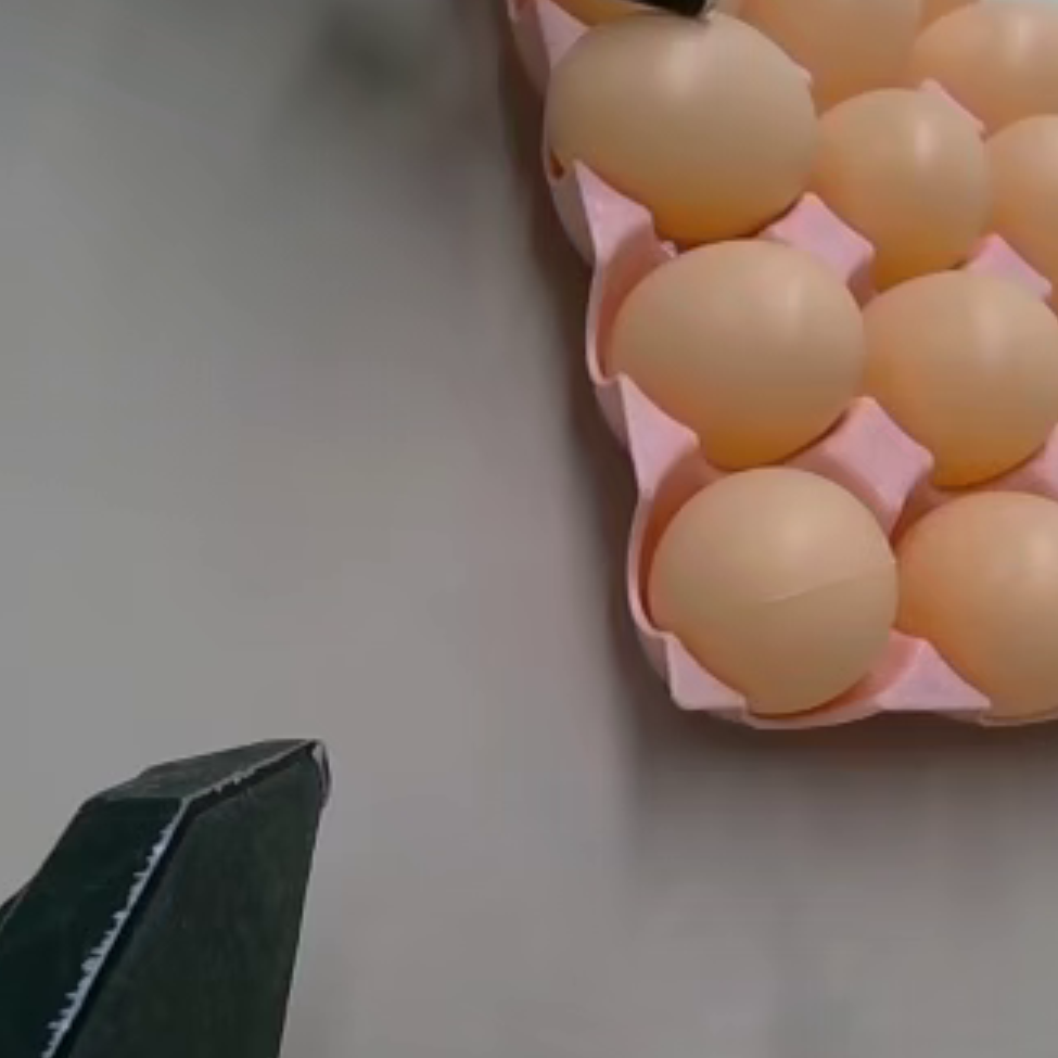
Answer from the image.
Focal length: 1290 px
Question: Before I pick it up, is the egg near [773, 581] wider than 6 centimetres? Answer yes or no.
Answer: no

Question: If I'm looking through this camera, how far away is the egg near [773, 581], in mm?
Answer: 189

